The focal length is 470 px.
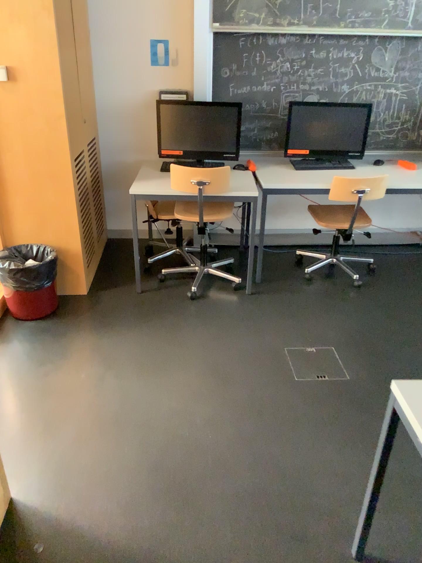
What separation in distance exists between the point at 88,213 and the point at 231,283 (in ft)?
3.65

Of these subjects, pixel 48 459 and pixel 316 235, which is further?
pixel 316 235

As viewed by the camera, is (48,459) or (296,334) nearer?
(48,459)

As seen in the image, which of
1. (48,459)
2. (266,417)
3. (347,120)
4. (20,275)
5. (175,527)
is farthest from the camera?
(347,120)

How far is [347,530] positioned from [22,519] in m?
1.17

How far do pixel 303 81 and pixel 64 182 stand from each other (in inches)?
76.7

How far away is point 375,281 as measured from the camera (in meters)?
3.47

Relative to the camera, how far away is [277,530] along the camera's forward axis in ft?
5.43

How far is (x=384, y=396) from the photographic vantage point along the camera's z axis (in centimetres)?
229

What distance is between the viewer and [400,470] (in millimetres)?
1877

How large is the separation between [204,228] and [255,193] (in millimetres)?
1205

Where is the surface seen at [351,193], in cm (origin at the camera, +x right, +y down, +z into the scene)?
(95, -55, 313)

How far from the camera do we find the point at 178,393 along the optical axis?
2.29m

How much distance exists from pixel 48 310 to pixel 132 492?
4.75ft

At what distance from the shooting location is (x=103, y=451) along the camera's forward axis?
6.40 feet

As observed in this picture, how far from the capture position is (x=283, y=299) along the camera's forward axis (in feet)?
10.5

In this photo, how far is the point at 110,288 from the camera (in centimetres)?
326

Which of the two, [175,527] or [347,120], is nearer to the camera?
[175,527]

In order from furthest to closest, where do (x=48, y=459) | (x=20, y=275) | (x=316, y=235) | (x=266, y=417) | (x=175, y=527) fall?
(x=316, y=235) → (x=20, y=275) → (x=266, y=417) → (x=48, y=459) → (x=175, y=527)

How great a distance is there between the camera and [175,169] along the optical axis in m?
2.94

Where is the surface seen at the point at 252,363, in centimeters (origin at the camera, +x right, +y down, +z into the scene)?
(23, 47, 253)

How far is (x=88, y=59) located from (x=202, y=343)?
84.0 inches

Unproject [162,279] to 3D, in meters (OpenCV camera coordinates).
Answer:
(-0.35, 0.03, 3.39)
